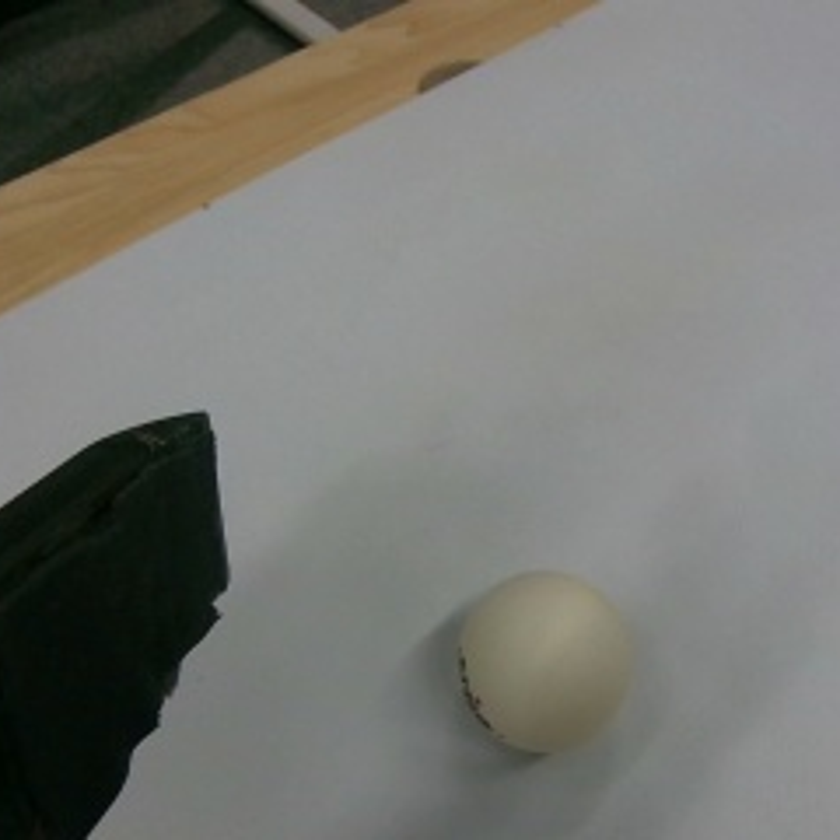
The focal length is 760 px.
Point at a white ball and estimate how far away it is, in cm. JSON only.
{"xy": [544, 663], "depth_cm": 15.8}
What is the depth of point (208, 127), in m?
0.350
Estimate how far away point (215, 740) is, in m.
0.180
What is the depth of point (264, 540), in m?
0.209
